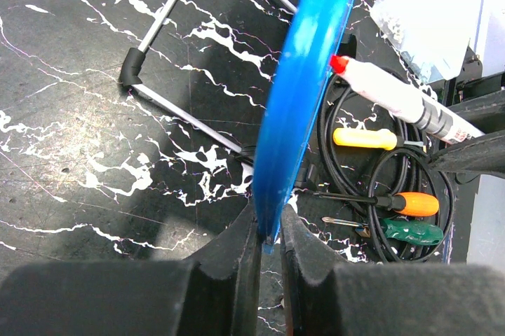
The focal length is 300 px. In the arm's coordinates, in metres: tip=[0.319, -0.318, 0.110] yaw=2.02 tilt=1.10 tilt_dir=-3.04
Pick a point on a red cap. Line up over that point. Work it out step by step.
Red cap: pixel (339, 61)
Going straight down, the gripper lands at: (202, 207)
Error right in the image ≈ -0.030 m (as if seen from straight overhead; perspective puts the point's pixel right of the landing spot)
Error up in the image ≈ 0.034 m
Image right, in the arm's axes = (cos(yaw), sin(yaw)) = (cos(2.02), sin(2.02)) = (-0.434, 0.901)
Image up, in the arm's axes = (-sin(yaw), cos(yaw)) = (-0.901, -0.434)
Move = error right × image right + error up × image up = -0.030 × (-0.434, 0.901) + 0.034 × (-0.901, -0.434) = (-0.018, -0.042) m
New position = tip + move = (0.319, -0.318) + (-0.018, -0.042) = (0.301, -0.360) m
Distance to move = √((-0.018)² + (-0.042)²) = 0.046 m
Lined up before moving (within 0.02 m)? 0.046 ≥ 0.02, so no
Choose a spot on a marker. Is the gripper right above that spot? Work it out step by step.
Marker: pixel (413, 108)
Going straight down, the gripper lands at: (202, 207)
Error right in the image ≈ 0.000 m
Error up in the image ≈ 0.029 m
Image right, in the arm's axes = (cos(yaw), sin(yaw)) = (cos(2.02), sin(2.02)) = (-0.434, 0.901)
Image up, in the arm's axes = (-sin(yaw), cos(yaw)) = (-0.901, -0.434)
Move = error right × image right + error up × image up = 0.000 × (-0.434, 0.901) + 0.029 × (-0.901, -0.434) = (-0.026, -0.013) m
New position = tip + move = (0.319, -0.318) + (-0.026, -0.013) = (0.293, -0.331) m
Distance to move = √((-0.026)² + (-0.013)²) = 0.029 m
Lined up (within 0.02 m)? 0.029 ≥ 0.02, so no
